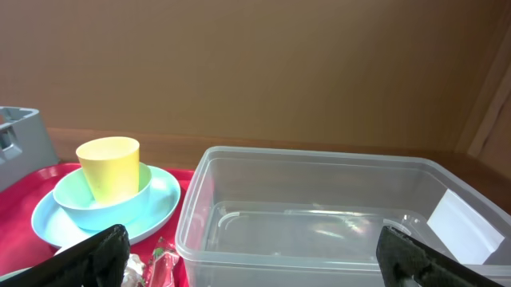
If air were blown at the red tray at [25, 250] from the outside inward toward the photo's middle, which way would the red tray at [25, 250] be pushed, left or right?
right
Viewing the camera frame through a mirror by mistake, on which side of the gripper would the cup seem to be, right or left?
right
